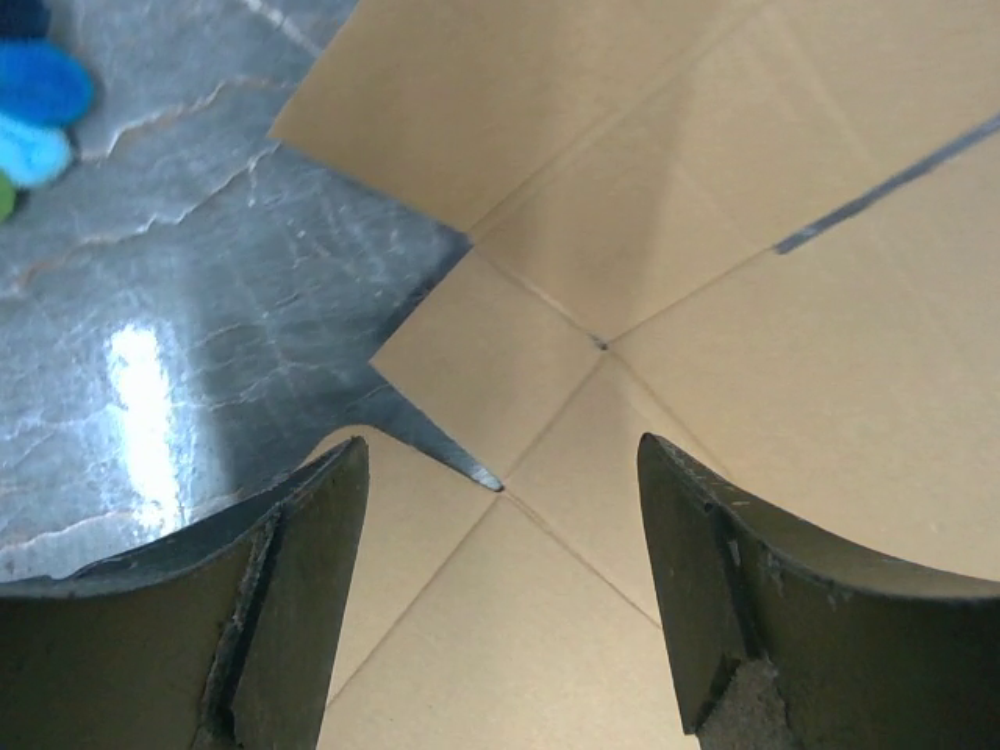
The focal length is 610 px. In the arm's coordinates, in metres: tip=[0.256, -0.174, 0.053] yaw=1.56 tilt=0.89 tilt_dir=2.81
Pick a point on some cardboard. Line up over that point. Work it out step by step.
Cardboard: at (627, 155)
Where the gripper would land: (452, 430)
Error right in the image ≈ 0.032 m
Error up in the image ≈ 0.073 m
Image right, in the arm's axes = (cos(yaw), sin(yaw)) = (cos(1.56), sin(1.56)) = (0.011, 1.000)
Image up, in the arm's axes = (-sin(yaw), cos(yaw)) = (-1.000, 0.011)
Move = error right × image right + error up × image up = 0.032 × (0.011, 1.000) + 0.073 × (-1.000, 0.011) = (-0.073, 0.033) m
Target = tip + move = (0.256, -0.174) + (-0.073, 0.033) = (0.183, -0.141) m
Distance to move = √((-0.073)² + 0.033²) = 0.080 m
Already lined up (within 0.02 m)? 0.080 ≥ 0.02, so no
